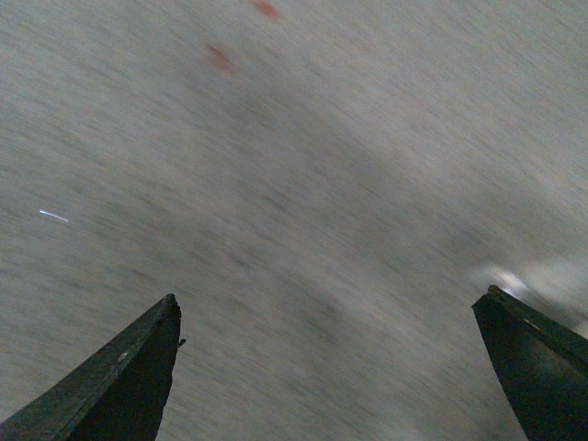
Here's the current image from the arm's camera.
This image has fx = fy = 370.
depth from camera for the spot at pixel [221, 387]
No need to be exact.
~0.15 metres.

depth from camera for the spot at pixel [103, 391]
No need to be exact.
~0.06 metres.

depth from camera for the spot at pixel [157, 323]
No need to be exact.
~0.08 metres.

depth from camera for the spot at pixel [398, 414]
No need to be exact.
~0.16 metres.

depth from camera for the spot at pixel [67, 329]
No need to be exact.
~0.15 metres.

